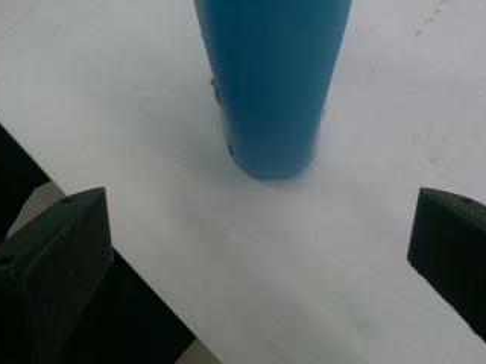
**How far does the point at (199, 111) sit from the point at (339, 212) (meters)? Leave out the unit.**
0.096

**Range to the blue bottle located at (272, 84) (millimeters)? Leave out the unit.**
102

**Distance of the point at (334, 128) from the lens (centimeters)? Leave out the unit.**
18.1

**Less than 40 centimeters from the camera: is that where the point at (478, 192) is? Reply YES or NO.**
YES

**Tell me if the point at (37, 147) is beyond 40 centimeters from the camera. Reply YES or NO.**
NO

